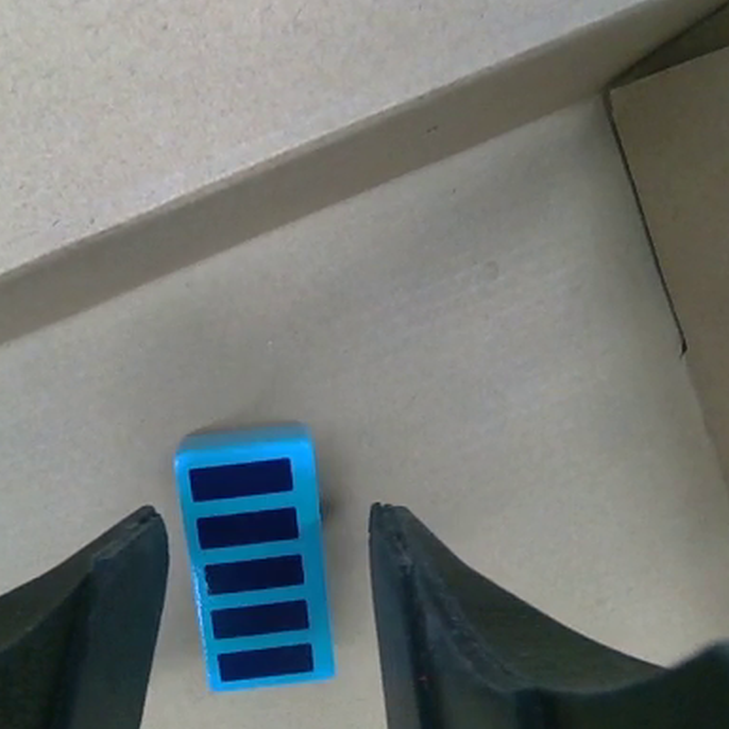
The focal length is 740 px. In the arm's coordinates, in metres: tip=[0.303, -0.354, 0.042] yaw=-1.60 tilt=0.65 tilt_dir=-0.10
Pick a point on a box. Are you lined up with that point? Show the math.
Box: pixel (575, 323)
Spot straight below the gripper: (266, 508)
Offset right in the picture ≈ 0.070 m
Offset up in the picture ≈ 0.037 m
Picture right, in the arm's axes = (cos(yaw), sin(yaw)) = (cos(-1.60), sin(-1.60)) = (-0.029, -1.000)
Picture up, in the arm's axes = (-sin(yaw), cos(yaw)) = (1.000, -0.029)
Move = offset right × picture right + offset up × picture up = 0.070 × (-0.029, -1.000) + 0.037 × (1.000, -0.029) = (0.035, -0.071) m
Target = tip + move = (0.303, -0.354) + (0.035, -0.071) = (0.338, -0.425) m
Distance to move = √(0.035² + (-0.071)²) = 0.079 m
Lined up (within 0.02 m)? 0.079 ≥ 0.02, so no
